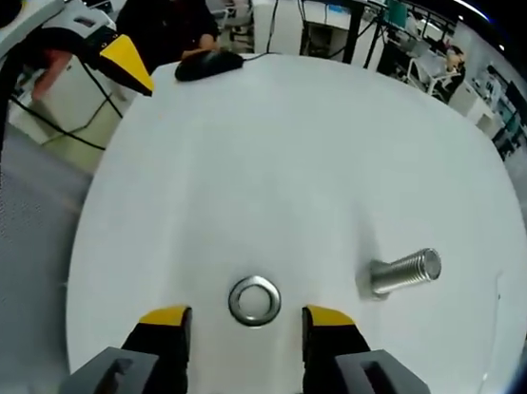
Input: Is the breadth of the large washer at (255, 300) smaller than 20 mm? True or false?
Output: False.
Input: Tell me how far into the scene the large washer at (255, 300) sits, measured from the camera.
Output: 12.9 cm from the camera.
